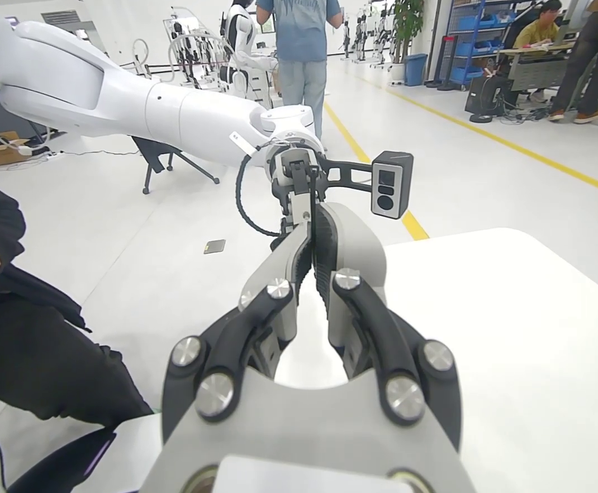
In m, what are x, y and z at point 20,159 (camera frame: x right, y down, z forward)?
(-3.678, -1.179, 3.405)

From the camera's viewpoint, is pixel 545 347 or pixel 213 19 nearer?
pixel 545 347

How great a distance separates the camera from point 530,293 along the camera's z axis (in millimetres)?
427

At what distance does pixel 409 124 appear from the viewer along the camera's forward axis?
9.809 ft

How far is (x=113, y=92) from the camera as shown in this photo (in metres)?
0.31

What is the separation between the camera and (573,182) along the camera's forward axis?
170.5 centimetres

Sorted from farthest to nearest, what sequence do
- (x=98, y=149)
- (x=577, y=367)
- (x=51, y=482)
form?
(x=98, y=149)
(x=51, y=482)
(x=577, y=367)

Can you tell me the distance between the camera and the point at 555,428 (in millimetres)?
300

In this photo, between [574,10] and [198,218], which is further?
[574,10]

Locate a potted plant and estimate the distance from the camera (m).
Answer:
(408, 9), 3.679 m

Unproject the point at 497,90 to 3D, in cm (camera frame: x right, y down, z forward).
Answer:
(237.6, -186.6, 265.2)

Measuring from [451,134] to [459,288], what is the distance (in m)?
2.92

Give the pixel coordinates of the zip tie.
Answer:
(314, 188)

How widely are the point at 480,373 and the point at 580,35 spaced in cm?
367.9

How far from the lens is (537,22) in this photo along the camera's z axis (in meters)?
2.40

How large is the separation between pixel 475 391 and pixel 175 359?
0.41 m

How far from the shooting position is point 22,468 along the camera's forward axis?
0.94 metres

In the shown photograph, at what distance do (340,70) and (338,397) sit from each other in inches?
278.96

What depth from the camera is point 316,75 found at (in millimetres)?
1747
